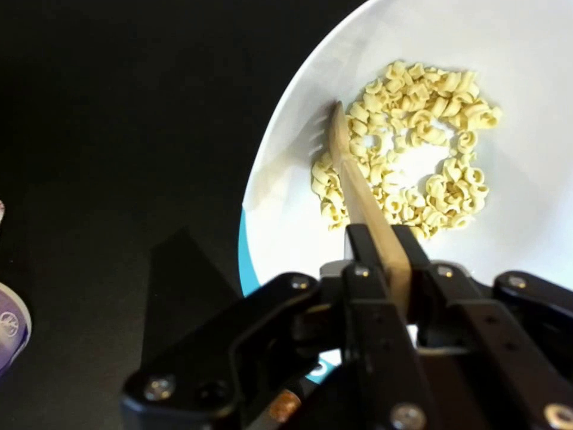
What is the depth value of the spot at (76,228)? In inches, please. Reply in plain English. The z-distance from the camera to the spot at (76,228) is 17.3 in.
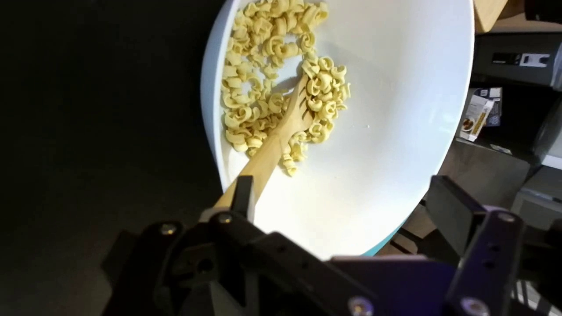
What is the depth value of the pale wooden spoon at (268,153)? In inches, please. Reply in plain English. The z-distance from the camera to the pale wooden spoon at (268,153) is 9.5 in.
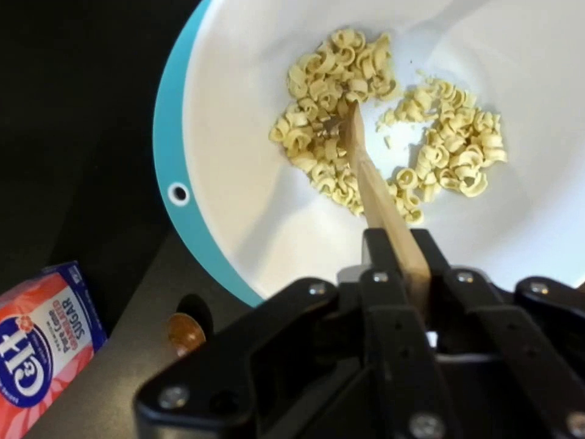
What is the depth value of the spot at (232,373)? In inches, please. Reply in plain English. The z-distance from the camera to the spot at (232,373) is 3.6 in.
